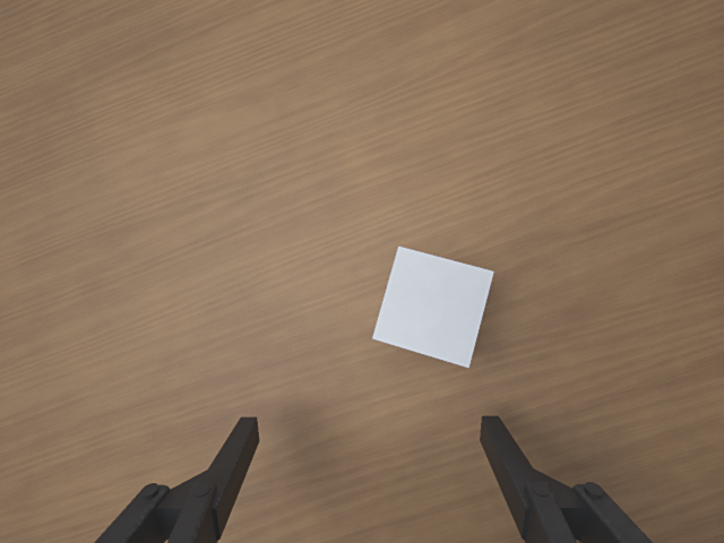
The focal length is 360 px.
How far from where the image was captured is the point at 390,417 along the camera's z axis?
0.160m

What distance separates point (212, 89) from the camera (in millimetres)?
189

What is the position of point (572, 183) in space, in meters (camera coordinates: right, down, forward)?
(0.095, -0.040, 0.163)

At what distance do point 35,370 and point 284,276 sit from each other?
0.447 feet

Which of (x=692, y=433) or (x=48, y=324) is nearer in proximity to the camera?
(x=692, y=433)

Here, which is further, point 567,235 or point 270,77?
point 270,77

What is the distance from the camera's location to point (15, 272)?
190mm

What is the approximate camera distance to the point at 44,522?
0.172 meters

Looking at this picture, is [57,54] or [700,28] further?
[57,54]

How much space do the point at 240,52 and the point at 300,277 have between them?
0.407ft

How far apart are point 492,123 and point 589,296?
0.090m

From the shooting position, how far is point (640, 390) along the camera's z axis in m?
0.151

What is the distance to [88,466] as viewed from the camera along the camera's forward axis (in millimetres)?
173

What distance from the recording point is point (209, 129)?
187 mm

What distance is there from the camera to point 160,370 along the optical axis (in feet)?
0.573

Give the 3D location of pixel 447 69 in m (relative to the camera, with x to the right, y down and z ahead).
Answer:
(0.042, -0.098, 0.176)

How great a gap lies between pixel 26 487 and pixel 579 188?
0.297 metres

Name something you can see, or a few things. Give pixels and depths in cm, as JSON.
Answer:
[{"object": "block", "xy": [433, 306], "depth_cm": 13.0}]
